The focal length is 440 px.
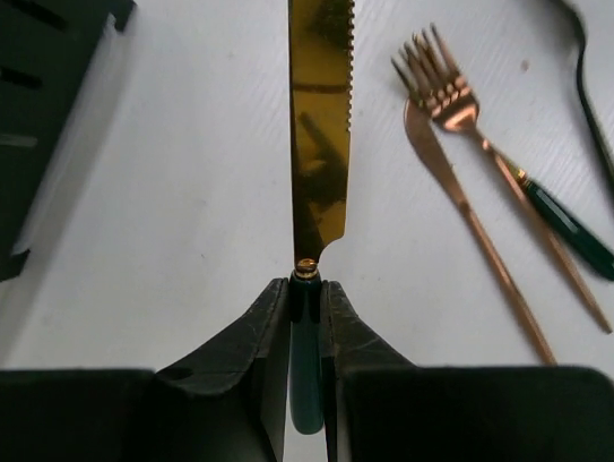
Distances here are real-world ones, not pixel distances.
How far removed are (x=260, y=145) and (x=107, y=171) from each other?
0.323ft

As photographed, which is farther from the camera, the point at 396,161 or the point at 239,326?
the point at 396,161

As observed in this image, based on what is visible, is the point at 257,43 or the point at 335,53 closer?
the point at 335,53

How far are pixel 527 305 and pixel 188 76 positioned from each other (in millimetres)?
253

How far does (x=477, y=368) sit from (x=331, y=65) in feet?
0.300

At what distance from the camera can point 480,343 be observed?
0.278 meters

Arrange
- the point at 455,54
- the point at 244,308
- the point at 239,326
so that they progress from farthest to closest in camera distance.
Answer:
the point at 244,308, the point at 455,54, the point at 239,326

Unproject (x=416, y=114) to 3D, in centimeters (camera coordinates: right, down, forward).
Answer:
(6.6, -6.9, 26.4)

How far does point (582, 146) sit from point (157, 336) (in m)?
0.293

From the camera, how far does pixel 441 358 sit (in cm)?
28.1

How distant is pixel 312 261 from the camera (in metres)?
0.137

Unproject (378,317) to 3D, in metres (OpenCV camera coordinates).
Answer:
(0.046, 0.056, 0.281)

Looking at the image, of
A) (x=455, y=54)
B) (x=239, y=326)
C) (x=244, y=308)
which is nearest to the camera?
(x=239, y=326)

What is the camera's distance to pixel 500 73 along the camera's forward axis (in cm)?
25.9

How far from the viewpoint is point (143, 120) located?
27.7 centimetres

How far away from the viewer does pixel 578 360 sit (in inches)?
10.83

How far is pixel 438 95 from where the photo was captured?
10.21 inches

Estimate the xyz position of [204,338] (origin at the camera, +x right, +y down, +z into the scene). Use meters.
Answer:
(-0.068, 0.070, 0.291)

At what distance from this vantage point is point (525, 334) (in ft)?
0.904

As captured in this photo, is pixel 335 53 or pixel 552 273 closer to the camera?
pixel 335 53

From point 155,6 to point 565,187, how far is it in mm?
271

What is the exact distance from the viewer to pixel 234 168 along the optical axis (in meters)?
0.277

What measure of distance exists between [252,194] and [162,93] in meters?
0.082
